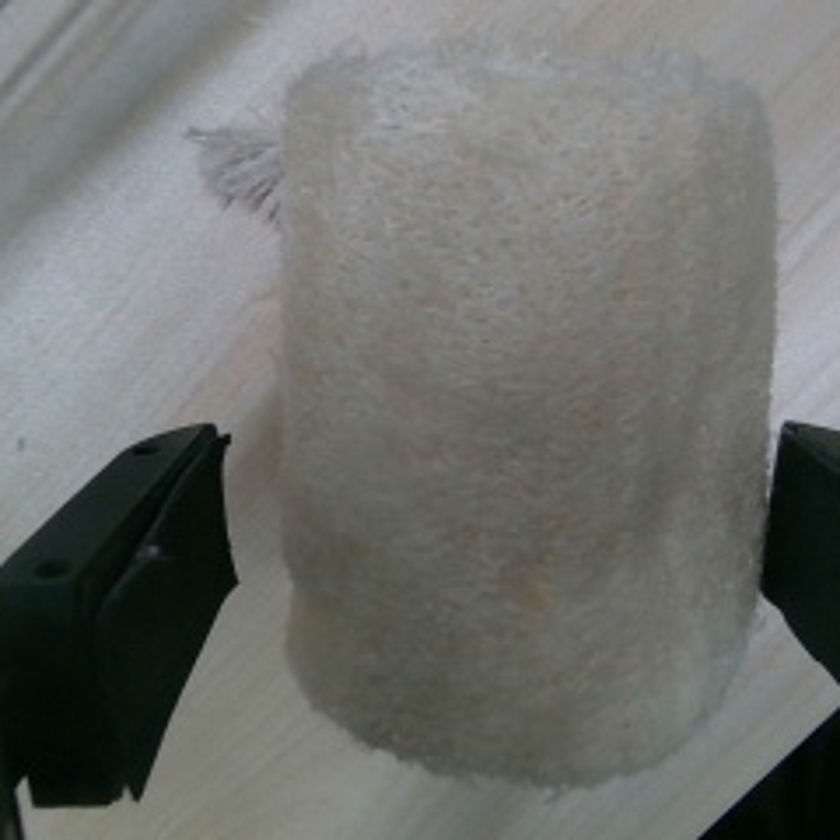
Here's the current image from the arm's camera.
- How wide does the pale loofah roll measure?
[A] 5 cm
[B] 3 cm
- [A]
